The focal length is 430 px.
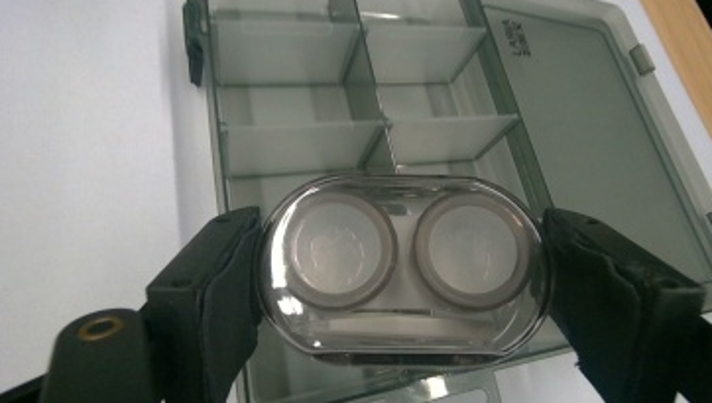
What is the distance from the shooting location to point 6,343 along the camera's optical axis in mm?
150

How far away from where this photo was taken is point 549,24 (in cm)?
26.3

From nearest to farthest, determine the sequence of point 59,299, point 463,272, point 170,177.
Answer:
point 463,272, point 59,299, point 170,177

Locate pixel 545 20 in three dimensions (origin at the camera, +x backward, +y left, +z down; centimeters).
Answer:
(-26.2, -11.7, -11.2)

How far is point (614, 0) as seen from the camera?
12.24 inches

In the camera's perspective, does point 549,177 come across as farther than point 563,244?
Yes

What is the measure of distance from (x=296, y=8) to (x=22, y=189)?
15.3 centimetres

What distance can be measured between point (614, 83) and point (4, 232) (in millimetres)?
327

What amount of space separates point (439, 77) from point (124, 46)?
15.7 cm

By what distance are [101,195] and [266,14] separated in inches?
4.87

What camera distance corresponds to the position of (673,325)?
0.06 metres

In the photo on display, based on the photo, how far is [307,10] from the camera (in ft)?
0.76

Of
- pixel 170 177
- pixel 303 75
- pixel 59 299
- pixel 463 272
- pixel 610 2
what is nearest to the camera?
pixel 463 272

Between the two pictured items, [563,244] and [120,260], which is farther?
[120,260]

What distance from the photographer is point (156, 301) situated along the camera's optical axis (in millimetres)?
62

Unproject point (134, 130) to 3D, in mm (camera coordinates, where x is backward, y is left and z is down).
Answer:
(-189, 97, -31)

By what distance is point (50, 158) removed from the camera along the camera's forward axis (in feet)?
0.58

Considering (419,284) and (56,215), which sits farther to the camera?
(56,215)

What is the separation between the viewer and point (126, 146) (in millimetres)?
186

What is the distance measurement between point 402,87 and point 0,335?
0.662 ft

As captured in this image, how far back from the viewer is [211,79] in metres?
0.16

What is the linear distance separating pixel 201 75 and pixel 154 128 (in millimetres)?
32

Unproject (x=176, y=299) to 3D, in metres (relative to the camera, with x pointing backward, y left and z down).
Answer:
(-0.061, 0.026, 0.014)
